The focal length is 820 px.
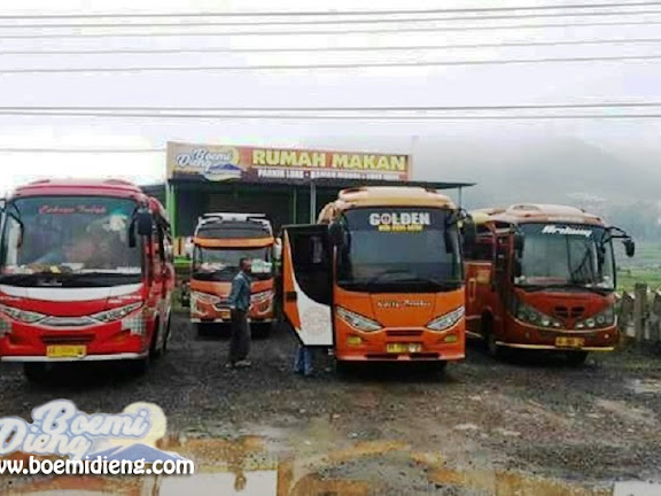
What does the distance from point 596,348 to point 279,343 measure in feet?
22.3

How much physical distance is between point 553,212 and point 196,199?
920 inches

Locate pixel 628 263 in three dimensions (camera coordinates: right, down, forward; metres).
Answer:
(7.98, 0.42, 21.97)

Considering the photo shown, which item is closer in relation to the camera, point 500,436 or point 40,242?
point 500,436

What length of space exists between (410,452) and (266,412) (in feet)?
7.86

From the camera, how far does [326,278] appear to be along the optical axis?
41.1 ft

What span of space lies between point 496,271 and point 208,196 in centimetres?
2240

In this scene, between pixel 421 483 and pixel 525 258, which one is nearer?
pixel 421 483

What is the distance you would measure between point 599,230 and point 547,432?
21.6ft

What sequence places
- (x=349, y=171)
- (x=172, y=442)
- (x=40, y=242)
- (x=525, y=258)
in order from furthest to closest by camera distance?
(x=349, y=171) > (x=525, y=258) > (x=40, y=242) > (x=172, y=442)

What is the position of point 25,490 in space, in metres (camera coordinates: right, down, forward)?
(-2.45, 1.95, 6.58)

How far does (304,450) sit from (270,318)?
11.3 m

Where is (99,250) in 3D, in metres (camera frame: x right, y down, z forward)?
(-3.16, 0.04, 11.16)

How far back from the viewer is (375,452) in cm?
787

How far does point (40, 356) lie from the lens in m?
10.6

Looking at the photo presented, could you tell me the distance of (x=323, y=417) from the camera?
952 cm

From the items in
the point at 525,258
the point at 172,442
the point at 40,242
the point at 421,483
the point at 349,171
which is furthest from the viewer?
the point at 349,171

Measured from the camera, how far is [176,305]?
25.6 meters

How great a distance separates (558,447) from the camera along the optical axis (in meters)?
8.25

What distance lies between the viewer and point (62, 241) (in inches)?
436

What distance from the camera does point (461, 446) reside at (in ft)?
27.0

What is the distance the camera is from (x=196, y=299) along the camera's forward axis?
61.9 ft

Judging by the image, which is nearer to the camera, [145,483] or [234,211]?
[145,483]
